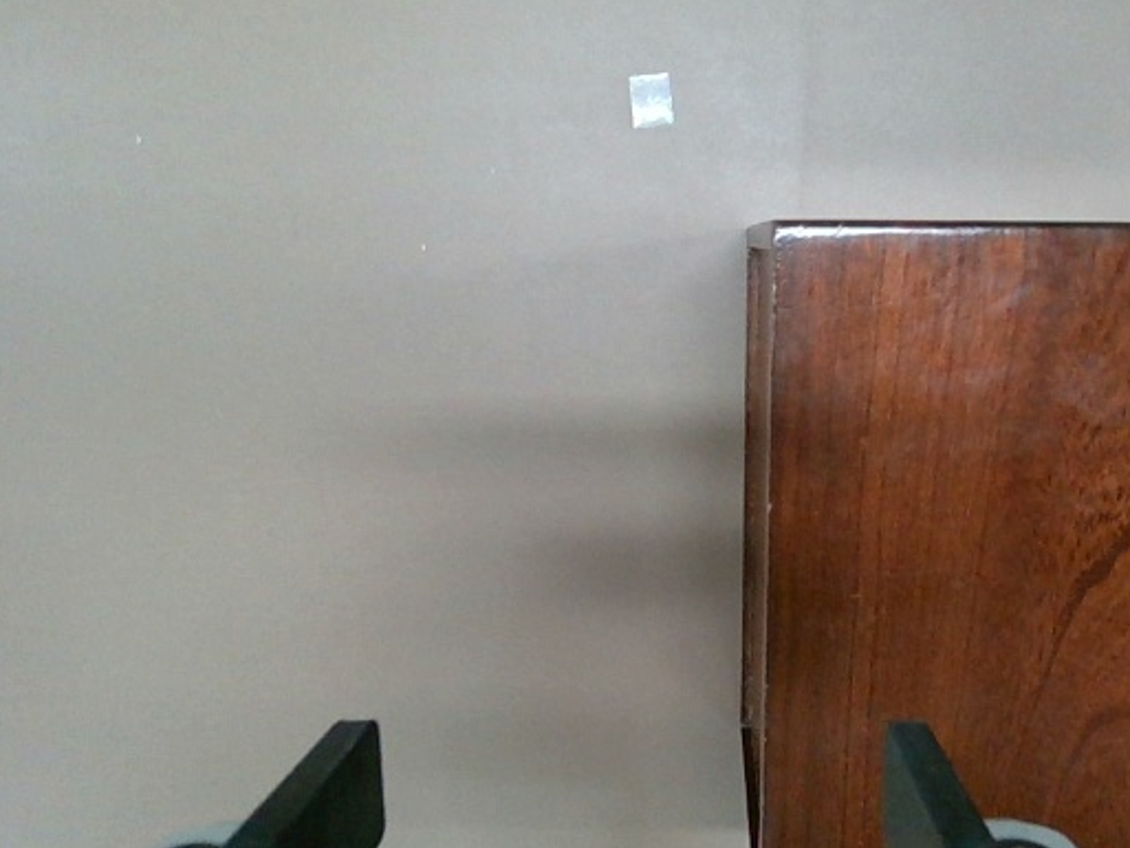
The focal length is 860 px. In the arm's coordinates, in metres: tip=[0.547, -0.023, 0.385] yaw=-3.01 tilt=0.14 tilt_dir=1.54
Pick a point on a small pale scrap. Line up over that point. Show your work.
Small pale scrap: at (653, 109)
Where the gripper would land: (685, 378)
Offset right in the picture ~ -0.017 m
Offset up in the picture ~ 0.167 m
Picture right, in the arm's axes = (cos(yaw), sin(yaw)) = (cos(-3.01), sin(-3.01)) = (-0.991, -0.131)
Picture up, in the arm's axes = (-sin(yaw), cos(yaw)) = (0.131, -0.991)
Move = offset right * picture right + offset up * picture up = -0.017 * (-0.991, -0.131) + 0.167 * (0.131, -0.991) = (0.039, -0.163) m
Goal = tip + move = (0.547, -0.023) + (0.039, -0.163) = (0.586, -0.186) m
Length of the move = sqrt(0.039**2 + (-0.163)**2) = 0.168 m
Lined up to begin with (within 0.02 m)? 0.168 >= 0.02, so no
